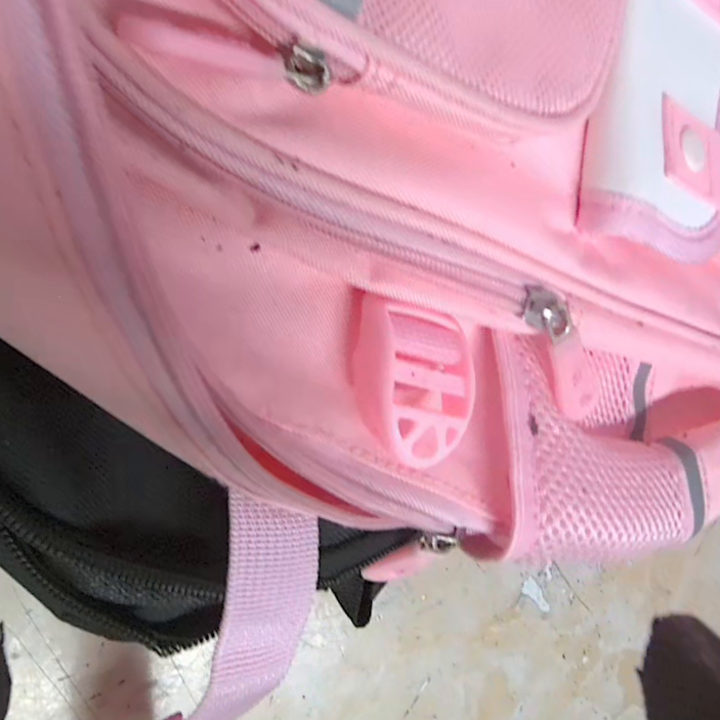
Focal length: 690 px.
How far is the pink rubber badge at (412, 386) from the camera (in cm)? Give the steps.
True size ≈ 3.3 cm
Edges: (405, 465), (420, 308)
Size in pixels = √((420 − 405)² + (465 − 308)²) = 158 px
Depth = focal length × true size / size in pixels = 690 × 3.3 / 158 = 14.4 cm
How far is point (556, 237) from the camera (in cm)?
18.7
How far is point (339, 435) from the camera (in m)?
0.142
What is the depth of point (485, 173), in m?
0.171
